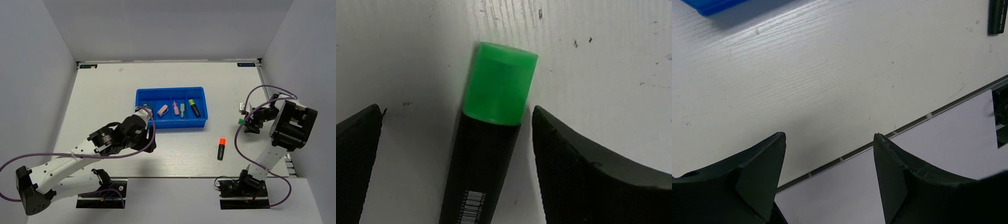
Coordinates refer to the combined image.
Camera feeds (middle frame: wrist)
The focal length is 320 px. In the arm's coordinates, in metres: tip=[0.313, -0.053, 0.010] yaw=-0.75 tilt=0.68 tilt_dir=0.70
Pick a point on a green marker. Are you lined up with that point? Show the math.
Green marker: pixel (484, 179)
Going straight down, the gripper lands at: (454, 110)
Gap right in the image ≈ 0.012 m
Gap up in the image ≈ -0.029 m
Image right, in the arm's axes = (cos(yaw), sin(yaw)) = (cos(-0.75), sin(-0.75)) = (0.732, -0.682)
Image up, in the arm's axes = (-sin(yaw), cos(yaw)) = (0.682, 0.732)
Move = gap right · image right + gap up · image up = 0.012 · (0.732, -0.682) + (-0.029) · (0.682, 0.732) = (-0.011, -0.029) m
Target = tip + move = (0.313, -0.053) + (-0.011, -0.029) = (0.302, -0.082) m
Length of the move = √((-0.011)² + (-0.029)²) = 0.031 m
Lined up (within 0.02 m)? 0.031 ≥ 0.02, so no
